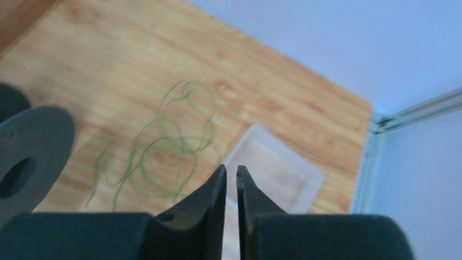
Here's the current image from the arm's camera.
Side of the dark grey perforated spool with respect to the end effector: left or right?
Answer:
left
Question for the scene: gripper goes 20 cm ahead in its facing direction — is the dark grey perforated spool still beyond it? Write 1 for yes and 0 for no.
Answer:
0
